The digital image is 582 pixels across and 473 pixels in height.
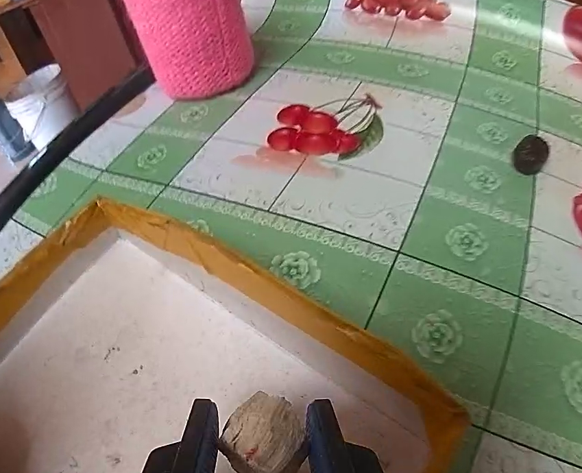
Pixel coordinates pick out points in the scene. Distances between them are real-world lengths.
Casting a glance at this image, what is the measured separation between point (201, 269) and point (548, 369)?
0.476ft

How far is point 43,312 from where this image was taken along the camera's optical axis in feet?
0.601

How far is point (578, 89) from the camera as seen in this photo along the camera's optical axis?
0.858 feet

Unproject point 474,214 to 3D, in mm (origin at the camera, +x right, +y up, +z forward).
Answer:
(91, 13, 196)

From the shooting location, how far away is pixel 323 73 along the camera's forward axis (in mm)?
299

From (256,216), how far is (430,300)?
94 mm

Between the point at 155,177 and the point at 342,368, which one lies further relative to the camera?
the point at 155,177

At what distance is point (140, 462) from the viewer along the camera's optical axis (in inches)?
5.30

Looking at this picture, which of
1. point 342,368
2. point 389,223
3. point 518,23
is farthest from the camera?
point 518,23

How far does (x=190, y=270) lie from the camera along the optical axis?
170mm

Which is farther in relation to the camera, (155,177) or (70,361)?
(155,177)

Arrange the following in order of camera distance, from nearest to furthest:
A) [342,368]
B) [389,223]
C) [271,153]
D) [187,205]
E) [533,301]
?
1. [342,368]
2. [533,301]
3. [389,223]
4. [187,205]
5. [271,153]

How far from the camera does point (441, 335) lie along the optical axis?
0.157 metres

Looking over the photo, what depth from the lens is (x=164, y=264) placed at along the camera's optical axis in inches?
7.47

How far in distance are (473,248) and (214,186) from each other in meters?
0.138

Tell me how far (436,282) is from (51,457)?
18.1 cm

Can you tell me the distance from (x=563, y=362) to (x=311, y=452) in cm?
11.4

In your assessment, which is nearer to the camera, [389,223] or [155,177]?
[389,223]

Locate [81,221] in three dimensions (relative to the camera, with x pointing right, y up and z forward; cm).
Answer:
(-9.9, 1.0, 18.5)

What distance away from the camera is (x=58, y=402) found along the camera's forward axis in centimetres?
15.3

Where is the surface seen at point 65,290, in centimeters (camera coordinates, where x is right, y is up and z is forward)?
(-11.4, -2.4, 19.1)

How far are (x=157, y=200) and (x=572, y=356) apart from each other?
22.2 centimetres

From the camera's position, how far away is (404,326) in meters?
0.162
